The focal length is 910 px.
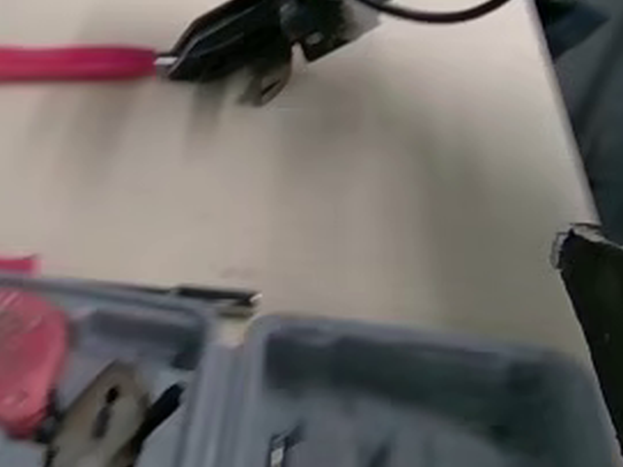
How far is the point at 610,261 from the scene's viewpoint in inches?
3.85

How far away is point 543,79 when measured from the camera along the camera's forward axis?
50.5 centimetres

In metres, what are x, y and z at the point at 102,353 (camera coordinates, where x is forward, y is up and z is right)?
(0.320, -0.043, -0.074)

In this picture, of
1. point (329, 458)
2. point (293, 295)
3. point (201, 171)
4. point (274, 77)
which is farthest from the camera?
point (274, 77)

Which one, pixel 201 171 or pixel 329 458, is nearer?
pixel 329 458

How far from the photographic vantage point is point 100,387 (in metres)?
0.293

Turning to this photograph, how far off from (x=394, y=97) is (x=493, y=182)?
3.29 inches

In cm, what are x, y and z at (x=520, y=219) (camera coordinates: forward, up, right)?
(41.0, 0.7, 8.9)

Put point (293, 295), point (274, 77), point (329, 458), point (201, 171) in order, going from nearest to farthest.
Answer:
point (329, 458), point (293, 295), point (201, 171), point (274, 77)

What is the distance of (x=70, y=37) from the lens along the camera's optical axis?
1.741 feet

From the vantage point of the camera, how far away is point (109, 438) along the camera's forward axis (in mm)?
278

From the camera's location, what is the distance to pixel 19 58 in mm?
494

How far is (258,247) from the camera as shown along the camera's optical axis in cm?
38.7

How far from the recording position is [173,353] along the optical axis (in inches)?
12.54

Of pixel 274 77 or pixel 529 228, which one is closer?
pixel 529 228

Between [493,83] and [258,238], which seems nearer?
[258,238]

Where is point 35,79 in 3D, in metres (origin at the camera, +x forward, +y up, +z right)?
(0.490, 0.086, -0.154)

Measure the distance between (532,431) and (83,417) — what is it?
0.142 m

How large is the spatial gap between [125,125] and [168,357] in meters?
0.177

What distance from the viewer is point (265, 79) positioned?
1.621 ft

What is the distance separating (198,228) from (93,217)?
1.90 inches

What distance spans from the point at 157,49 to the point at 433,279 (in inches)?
9.24

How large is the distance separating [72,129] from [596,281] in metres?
0.389
